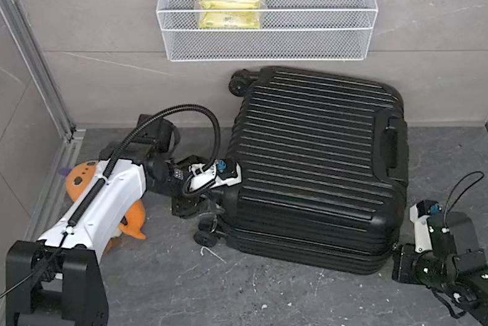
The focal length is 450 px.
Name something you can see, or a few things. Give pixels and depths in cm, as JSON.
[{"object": "black hard-shell suitcase", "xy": [319, 163], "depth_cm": 88.6}]
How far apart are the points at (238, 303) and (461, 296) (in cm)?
45.2
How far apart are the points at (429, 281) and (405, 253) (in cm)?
6.1
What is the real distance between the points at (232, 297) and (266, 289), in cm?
7.2
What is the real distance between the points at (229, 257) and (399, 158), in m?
0.416
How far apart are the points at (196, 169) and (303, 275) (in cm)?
35.7
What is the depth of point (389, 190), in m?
0.853
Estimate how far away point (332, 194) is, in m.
0.834
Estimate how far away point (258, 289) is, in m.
0.934
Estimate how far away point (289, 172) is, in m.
0.859
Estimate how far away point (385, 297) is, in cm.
92.5
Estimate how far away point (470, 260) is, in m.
0.660
